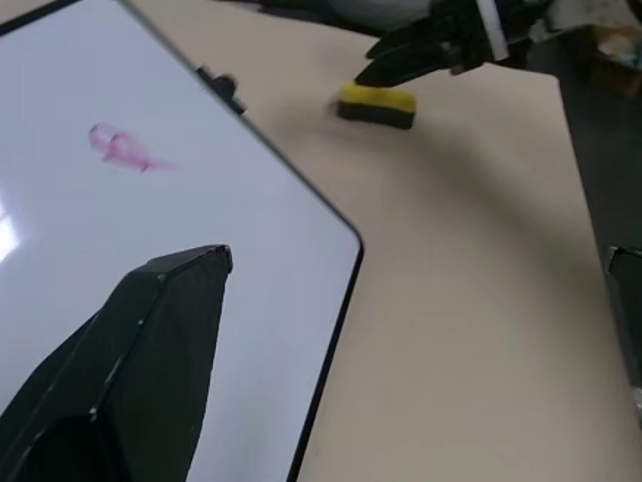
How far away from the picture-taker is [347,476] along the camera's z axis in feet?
0.837

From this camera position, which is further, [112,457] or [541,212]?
[541,212]

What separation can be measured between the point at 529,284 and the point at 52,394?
346 millimetres

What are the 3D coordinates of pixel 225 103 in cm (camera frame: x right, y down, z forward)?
(-5.6, -8.2, 34.8)

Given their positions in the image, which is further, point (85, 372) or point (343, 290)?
point (343, 290)

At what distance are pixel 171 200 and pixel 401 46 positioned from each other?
25.8 centimetres

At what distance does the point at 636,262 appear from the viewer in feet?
0.297

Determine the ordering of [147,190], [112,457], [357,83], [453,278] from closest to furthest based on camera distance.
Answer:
[112,457], [147,190], [453,278], [357,83]

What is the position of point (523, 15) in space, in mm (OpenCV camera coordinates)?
(149, -166, 407)

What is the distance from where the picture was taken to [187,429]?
3.26 inches

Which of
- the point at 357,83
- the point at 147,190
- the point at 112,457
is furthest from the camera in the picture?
the point at 357,83

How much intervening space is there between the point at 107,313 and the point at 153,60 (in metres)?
0.278

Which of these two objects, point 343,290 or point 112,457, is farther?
point 343,290

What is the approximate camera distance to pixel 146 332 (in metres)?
0.070

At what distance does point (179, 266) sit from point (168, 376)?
0.052 feet

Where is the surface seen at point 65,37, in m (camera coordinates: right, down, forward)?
(-0.122, -0.098, 0.283)

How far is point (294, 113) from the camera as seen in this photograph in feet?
1.664

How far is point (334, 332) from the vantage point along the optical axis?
1.041 feet

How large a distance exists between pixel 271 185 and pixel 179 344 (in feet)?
0.879

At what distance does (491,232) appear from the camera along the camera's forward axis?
15.91 inches

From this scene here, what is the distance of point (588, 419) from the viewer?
0.959ft

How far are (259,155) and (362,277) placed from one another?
3.82 inches

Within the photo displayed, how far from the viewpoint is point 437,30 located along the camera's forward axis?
1.412 ft
